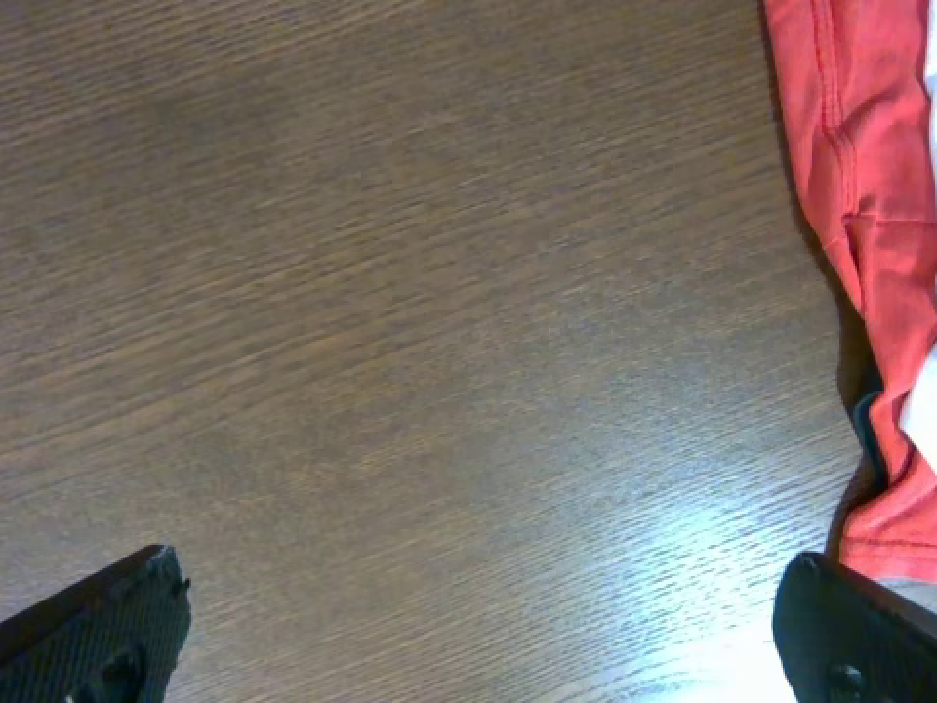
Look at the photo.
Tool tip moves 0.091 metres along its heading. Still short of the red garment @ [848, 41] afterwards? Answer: yep
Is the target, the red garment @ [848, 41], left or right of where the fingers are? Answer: right
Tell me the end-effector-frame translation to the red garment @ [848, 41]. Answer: right 0.130 metres, up 0.078 metres, forward 0.178 metres
